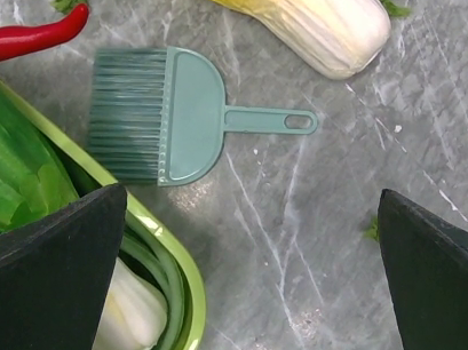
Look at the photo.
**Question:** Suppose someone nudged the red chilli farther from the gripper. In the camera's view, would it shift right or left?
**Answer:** Left

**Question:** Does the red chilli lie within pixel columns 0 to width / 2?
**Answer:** Yes

